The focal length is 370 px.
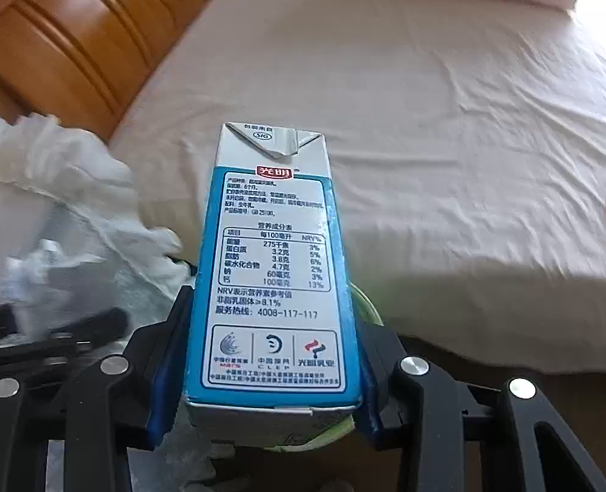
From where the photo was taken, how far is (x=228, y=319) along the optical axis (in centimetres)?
8.6

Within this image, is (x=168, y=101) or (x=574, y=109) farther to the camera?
(x=168, y=101)

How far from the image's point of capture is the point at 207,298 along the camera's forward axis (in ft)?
0.290

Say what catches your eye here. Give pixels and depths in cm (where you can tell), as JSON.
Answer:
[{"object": "white lace cover", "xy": [65, 162]}, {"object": "pink sheet", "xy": [446, 95], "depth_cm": 68.0}]

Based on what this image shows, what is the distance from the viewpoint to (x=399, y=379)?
0.080m

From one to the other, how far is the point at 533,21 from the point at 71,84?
1.211 m

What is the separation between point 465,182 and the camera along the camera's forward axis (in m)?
0.586

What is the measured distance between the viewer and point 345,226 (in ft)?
1.931

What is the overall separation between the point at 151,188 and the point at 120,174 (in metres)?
0.368

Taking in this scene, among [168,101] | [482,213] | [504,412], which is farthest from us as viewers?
[168,101]

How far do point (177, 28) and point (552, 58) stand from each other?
3.493ft

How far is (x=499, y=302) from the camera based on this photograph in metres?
0.516

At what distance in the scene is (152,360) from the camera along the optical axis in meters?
0.082

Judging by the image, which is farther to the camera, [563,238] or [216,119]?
[216,119]

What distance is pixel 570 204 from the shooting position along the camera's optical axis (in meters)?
0.523

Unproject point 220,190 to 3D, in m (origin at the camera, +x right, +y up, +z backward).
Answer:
(-0.025, 0.017, -0.112)

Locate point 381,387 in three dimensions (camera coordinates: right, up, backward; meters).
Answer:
(0.018, -0.032, -0.079)

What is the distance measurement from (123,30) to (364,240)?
79.7 cm
